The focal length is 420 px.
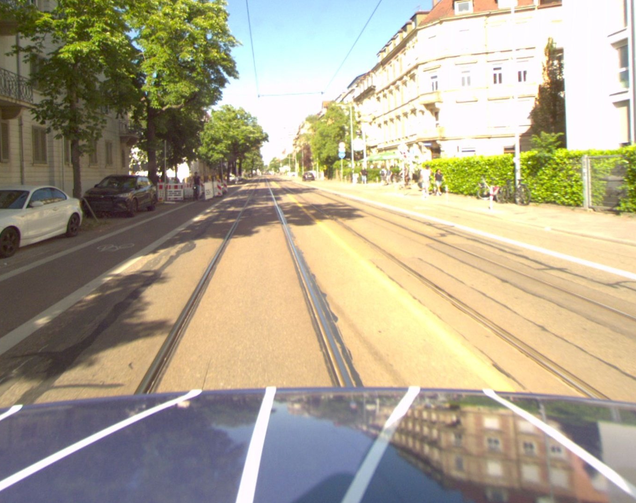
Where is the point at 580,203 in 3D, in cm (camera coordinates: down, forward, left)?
(-166, 1466, -838)

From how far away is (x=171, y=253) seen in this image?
8597mm

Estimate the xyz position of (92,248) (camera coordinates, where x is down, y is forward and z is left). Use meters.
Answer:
(-0.06, 9.63, 5.35)

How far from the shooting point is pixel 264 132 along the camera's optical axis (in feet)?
211

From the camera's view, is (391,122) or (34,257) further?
(391,122)

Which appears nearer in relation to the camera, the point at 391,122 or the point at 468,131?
the point at 468,131

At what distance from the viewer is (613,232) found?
1092 cm

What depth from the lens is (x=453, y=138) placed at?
4042 cm

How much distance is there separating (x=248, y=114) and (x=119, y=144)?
130 feet

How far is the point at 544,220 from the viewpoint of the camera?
1314cm

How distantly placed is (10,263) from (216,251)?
4.05 m

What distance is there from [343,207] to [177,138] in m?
14.5

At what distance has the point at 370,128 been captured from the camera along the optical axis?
62952mm

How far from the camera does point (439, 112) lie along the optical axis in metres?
41.0

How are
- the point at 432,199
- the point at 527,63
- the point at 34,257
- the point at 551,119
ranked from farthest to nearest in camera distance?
the point at 527,63 → the point at 551,119 → the point at 432,199 → the point at 34,257

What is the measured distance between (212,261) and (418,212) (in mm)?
9146

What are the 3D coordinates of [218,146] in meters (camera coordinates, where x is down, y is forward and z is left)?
(-11.38, 44.21, 10.91)

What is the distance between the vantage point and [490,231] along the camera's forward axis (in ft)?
36.5

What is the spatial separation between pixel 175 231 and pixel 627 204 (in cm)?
1276

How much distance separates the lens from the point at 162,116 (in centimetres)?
2049

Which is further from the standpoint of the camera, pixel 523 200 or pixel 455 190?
pixel 455 190

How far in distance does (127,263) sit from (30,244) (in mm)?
2593

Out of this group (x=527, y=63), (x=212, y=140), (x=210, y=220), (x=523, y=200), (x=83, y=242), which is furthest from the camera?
(x=212, y=140)
